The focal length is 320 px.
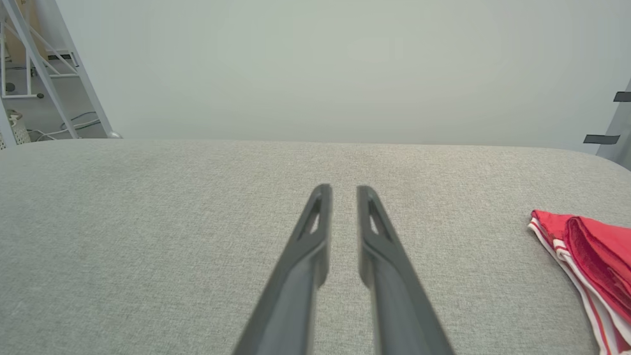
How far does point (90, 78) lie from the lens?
78.7 centimetres

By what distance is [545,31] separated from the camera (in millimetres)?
522

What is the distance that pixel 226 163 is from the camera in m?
0.45

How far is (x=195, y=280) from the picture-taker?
0.28 meters

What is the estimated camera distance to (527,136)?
25.09 inches

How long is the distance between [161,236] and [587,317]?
38.2 cm

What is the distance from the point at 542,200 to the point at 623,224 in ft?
0.26

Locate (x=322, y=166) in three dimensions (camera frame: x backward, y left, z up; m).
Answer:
(-0.427, -0.010, 0.014)

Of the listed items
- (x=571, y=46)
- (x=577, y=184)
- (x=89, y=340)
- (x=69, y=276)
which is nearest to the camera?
(x=89, y=340)

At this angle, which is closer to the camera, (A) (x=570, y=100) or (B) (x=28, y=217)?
(B) (x=28, y=217)

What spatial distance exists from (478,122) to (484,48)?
6.05 inches

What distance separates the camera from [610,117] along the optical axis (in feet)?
1.91

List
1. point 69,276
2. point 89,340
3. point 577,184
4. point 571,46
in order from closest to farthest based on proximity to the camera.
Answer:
1. point 89,340
2. point 69,276
3. point 577,184
4. point 571,46

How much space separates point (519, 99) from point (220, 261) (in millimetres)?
627

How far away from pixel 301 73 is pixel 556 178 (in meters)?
0.49

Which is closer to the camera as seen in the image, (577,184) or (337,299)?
(337,299)

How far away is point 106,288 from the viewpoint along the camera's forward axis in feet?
0.93

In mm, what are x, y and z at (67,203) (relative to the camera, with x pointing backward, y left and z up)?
(-389, 299, -32)

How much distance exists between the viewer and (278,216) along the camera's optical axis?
34.2 cm

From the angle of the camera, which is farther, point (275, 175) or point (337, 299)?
point (275, 175)

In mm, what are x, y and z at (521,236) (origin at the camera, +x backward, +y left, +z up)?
(-297, -202, -58)

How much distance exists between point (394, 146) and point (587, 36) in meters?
0.42

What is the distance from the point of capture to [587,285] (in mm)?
231
